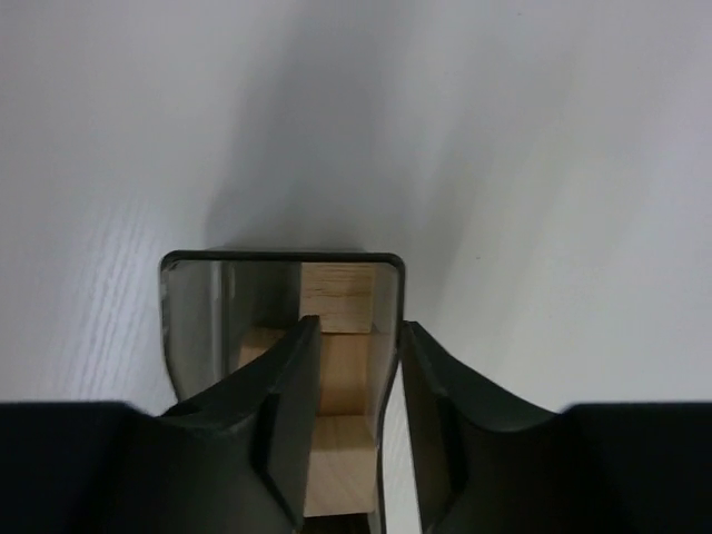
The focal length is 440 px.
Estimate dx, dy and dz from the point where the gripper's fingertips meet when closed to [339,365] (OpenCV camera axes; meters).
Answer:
(-0.008, 0.019, 0.043)

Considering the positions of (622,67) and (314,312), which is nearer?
(314,312)

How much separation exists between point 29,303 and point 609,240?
0.915 feet

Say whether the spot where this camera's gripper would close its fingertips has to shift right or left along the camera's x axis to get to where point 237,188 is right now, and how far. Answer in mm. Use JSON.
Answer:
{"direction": "left", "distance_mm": 55}

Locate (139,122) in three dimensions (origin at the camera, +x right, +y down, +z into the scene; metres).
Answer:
(-0.100, -0.066, 0.193)

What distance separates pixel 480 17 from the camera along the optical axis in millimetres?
200

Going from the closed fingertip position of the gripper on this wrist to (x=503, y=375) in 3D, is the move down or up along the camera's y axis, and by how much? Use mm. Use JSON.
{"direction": "down", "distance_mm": 31}

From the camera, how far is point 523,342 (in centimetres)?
22.2

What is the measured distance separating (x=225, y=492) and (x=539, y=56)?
22.1 cm

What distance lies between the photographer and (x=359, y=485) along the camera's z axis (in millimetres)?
177

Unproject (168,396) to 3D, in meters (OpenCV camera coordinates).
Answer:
(-0.094, 0.060, 0.209)

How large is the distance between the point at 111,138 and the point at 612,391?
27.5cm

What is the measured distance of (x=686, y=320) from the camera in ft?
0.751

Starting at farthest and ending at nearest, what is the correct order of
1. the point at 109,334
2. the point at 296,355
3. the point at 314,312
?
the point at 109,334 > the point at 314,312 > the point at 296,355

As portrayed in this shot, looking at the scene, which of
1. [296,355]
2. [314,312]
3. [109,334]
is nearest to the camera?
[296,355]

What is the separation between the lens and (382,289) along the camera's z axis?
182 millimetres

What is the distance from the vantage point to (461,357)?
0.220 metres

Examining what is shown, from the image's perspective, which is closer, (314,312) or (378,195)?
(314,312)

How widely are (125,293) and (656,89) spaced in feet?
0.894

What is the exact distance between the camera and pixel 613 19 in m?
0.205

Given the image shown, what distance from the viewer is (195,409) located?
0.251 ft

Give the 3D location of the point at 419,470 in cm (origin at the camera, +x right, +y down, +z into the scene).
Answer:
(1.4, 5.0, 11.0)

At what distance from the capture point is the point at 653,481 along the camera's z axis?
31 millimetres

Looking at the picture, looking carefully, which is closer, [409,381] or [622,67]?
[409,381]

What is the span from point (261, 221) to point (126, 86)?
8.3cm

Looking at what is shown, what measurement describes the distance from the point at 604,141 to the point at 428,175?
89mm

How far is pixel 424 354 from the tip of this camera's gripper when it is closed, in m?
0.041
